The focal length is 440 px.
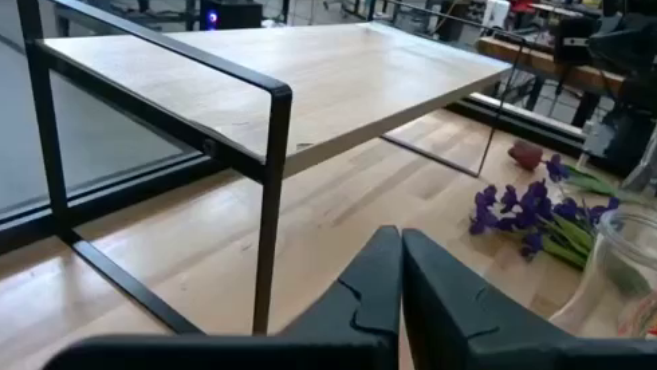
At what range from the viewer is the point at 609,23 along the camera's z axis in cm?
50.3

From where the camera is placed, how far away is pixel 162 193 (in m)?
0.428

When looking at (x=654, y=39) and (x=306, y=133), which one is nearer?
(x=306, y=133)

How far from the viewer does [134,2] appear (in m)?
3.323

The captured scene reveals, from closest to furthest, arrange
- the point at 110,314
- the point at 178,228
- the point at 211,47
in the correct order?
the point at 110,314, the point at 211,47, the point at 178,228

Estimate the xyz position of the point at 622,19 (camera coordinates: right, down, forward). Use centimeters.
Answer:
(36.5, -20.5, 50.1)

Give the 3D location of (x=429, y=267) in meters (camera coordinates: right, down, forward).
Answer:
(0.019, 0.016, 0.082)

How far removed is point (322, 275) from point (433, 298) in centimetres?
28.8

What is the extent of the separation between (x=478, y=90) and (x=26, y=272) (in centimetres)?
39.5

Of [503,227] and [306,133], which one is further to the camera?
[503,227]

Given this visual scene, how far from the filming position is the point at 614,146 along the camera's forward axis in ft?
2.062

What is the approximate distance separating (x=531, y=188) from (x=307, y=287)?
0.262 metres

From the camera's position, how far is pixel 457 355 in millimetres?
63

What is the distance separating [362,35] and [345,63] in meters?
0.141

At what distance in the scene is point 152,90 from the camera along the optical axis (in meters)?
0.240

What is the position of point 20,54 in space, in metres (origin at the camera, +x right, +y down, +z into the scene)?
(-2.046, -0.876, 3.029)

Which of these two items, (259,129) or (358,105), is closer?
(259,129)

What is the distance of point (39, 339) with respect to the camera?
0.275 meters

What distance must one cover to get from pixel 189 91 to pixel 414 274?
20.0 centimetres

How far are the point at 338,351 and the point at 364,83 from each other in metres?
0.295

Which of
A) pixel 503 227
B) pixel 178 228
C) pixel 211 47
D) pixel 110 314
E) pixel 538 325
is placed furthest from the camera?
pixel 503 227

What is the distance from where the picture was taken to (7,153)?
79.66 inches

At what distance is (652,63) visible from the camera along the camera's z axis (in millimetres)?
481
